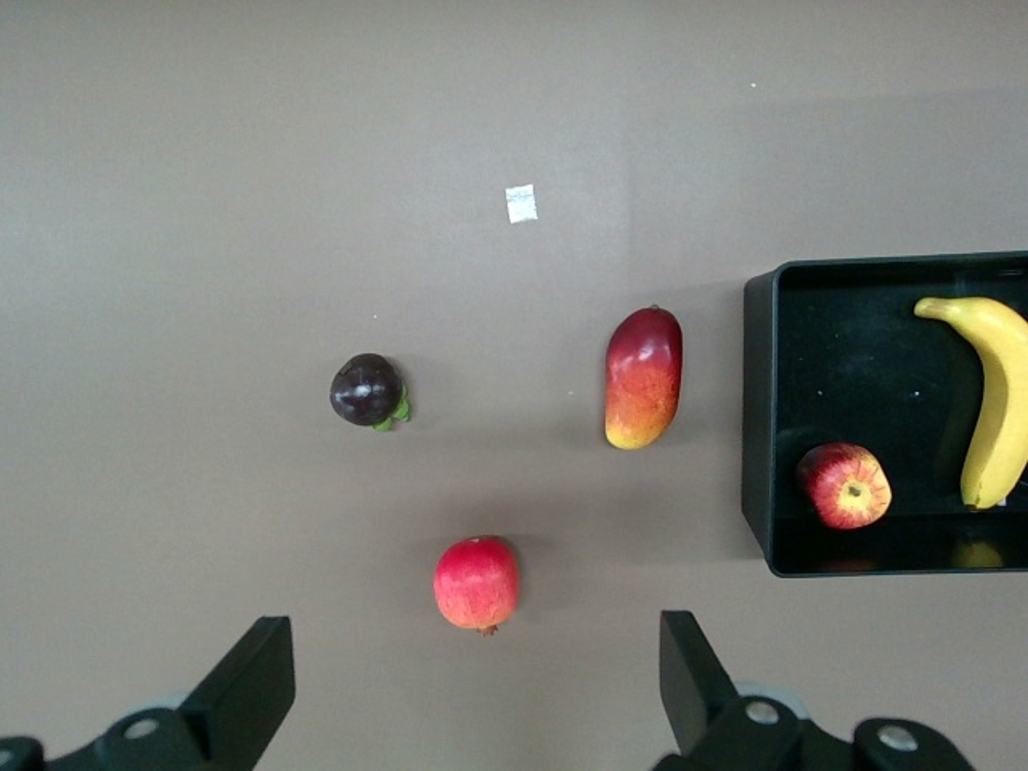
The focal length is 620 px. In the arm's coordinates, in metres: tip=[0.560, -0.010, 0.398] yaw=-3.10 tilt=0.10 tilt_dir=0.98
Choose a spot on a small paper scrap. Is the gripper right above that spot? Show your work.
Small paper scrap: pixel (521, 204)
Where the gripper would land: (534, 386)
Offset right in the picture: about -0.007 m
Offset up in the picture: about 0.158 m
Picture right, in the arm's axes = (cos(yaw), sin(yaw)) = (cos(-3.10), sin(-3.10)) = (-0.999, -0.042)
Picture up, in the arm's axes = (-sin(yaw), cos(yaw)) = (0.042, -0.999)
Move = offset right * picture right + offset up * picture up = -0.007 * (-0.999, -0.042) + 0.158 * (0.042, -0.999) = (0.014, -0.158) m
Goal = tip + move = (0.560, -0.010) + (0.014, -0.158) = (0.574, -0.168) m
Length of the move = sqrt(0.014^2 + (-0.158)^2) = 0.159 m
Lined up (within 0.02 m)? 0.159 >= 0.02, so no
